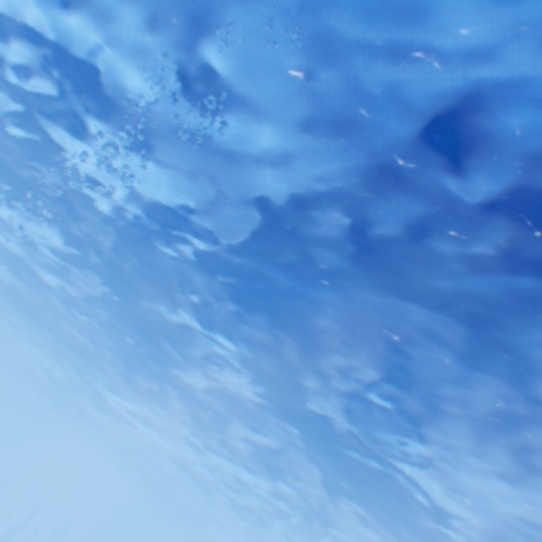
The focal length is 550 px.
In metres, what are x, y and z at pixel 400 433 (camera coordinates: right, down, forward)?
(3.88, 4.64, 16.38)

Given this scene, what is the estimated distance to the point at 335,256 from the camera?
12260 mm

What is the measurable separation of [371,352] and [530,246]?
6.29 m

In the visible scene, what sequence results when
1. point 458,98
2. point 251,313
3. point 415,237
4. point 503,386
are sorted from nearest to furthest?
point 458,98 < point 415,237 < point 503,386 < point 251,313

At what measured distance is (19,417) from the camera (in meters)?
83.1

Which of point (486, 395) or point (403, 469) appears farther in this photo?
point (403, 469)

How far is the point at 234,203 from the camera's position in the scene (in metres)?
13.3

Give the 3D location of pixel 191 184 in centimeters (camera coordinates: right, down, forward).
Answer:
(-191, -223, 1387)

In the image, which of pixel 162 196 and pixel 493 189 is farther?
pixel 162 196

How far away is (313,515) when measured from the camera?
2819 cm

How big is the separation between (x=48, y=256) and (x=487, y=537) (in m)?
20.0

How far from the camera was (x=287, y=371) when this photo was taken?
1823 cm

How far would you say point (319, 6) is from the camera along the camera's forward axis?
795cm

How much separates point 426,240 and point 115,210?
35.5 ft

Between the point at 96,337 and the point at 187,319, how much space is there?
10.8 meters

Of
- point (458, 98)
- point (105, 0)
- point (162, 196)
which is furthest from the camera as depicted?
point (162, 196)

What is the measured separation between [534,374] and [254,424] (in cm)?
1489

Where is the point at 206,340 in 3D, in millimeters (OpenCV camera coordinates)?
(-2155, 2358, 20641)

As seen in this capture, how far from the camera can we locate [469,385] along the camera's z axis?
12561 millimetres

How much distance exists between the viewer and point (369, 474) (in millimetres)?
20063

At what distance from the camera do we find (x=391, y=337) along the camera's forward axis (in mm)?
13134

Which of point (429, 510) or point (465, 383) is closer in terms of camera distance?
point (465, 383)

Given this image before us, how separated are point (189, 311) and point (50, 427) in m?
56.7
